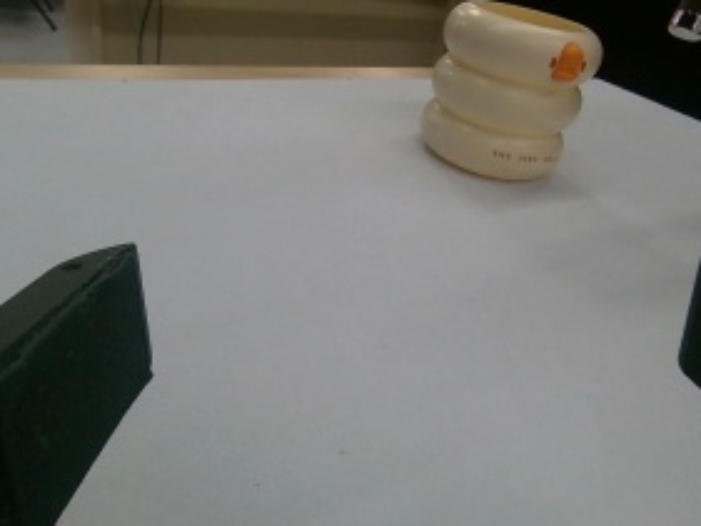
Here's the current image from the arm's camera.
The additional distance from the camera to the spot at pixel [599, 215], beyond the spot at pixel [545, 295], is 8.7 centimetres.
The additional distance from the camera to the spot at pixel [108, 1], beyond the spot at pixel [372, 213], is 106.4 centimetres.
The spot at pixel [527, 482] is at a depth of 17.0 centimetres.
